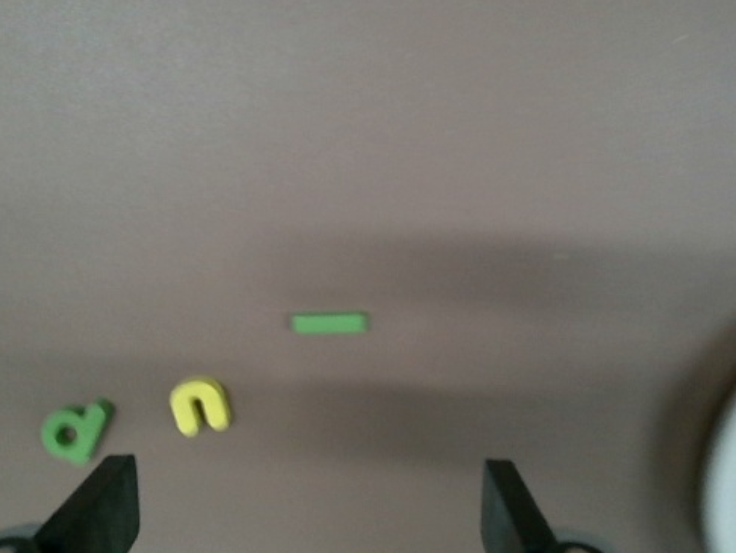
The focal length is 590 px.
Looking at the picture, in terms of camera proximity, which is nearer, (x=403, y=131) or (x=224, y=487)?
(x=403, y=131)

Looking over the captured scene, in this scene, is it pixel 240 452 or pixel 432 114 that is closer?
pixel 432 114

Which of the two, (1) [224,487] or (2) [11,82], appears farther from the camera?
(1) [224,487]

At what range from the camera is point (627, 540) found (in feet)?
0.966

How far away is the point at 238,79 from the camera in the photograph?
249 millimetres

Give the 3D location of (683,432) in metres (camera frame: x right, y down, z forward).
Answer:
(0.151, 0.075, 0.284)

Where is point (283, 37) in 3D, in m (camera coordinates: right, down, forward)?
(-0.036, -0.102, 0.246)

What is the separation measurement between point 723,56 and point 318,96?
0.575 ft

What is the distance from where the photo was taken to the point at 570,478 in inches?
11.33

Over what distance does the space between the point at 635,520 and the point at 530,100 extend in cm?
20.9

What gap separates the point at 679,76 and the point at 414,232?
0.436ft

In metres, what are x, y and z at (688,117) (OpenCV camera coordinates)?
(0.140, -0.070, 0.256)

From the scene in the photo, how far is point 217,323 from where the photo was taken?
0.269 meters

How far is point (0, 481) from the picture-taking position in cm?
28.2

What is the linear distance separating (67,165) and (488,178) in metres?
0.187

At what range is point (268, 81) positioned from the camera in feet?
0.818

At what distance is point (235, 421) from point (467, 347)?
11.5 centimetres

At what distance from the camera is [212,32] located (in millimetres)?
245

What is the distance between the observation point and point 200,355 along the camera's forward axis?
0.272m

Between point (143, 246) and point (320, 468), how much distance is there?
5.29 inches

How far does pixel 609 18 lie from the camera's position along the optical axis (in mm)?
247
